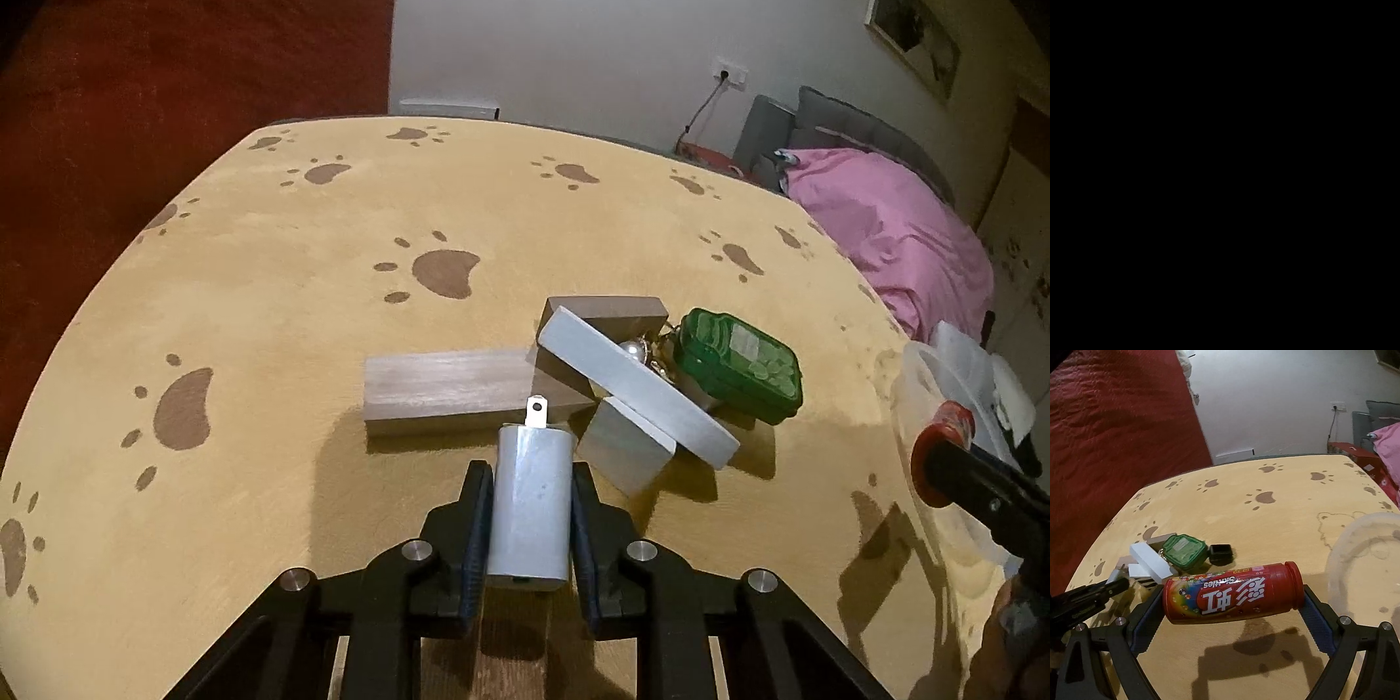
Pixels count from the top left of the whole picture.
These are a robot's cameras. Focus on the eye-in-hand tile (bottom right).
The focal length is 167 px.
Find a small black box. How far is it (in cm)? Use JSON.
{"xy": [1221, 553], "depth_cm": 20.1}
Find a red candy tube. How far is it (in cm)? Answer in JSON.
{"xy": [1233, 592], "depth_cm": 9.4}
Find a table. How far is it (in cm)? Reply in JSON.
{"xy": [1260, 525], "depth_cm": 25.2}
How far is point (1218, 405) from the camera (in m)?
1.212
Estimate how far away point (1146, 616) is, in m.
0.074
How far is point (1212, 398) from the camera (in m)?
1.164
